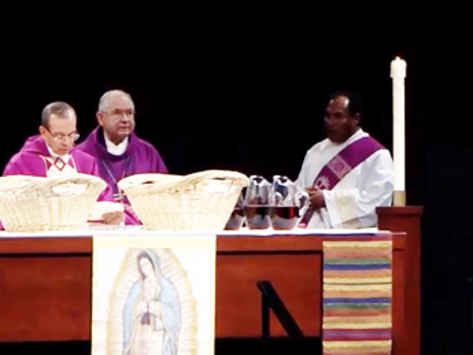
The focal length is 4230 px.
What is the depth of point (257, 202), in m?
17.016
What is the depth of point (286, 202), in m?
17.016
